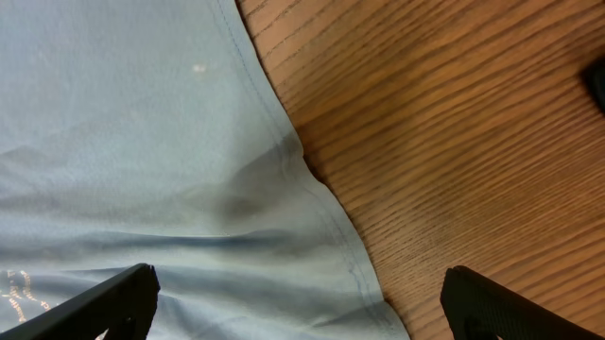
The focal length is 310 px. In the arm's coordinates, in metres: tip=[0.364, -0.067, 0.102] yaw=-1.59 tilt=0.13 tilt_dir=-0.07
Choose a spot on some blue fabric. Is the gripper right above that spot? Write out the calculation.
Blue fabric: pixel (156, 176)
Going straight down, the gripper lands at: (299, 171)
Gap right in the image ≈ -0.096 m
Gap up in the image ≈ -0.005 m
Image right, in the arm's axes = (cos(yaw), sin(yaw)) = (cos(-1.59), sin(-1.59)) = (-0.019, -1.000)
Image up, in the arm's axes = (-sin(yaw), cos(yaw)) = (1.000, -0.019)
Move = gap right × image right + gap up × image up = -0.096 × (-0.019, -1.000) + (-0.005) × (1.000, -0.019) = (-0.003, 0.096) m
New position = tip + move = (0.364, -0.067) + (-0.003, 0.096) = (0.361, 0.029) m
Length of the move = √((-0.003)² + 0.096²) = 0.096 m
Lined up (within 0.02 m)? 0.096 ≥ 0.02, so no
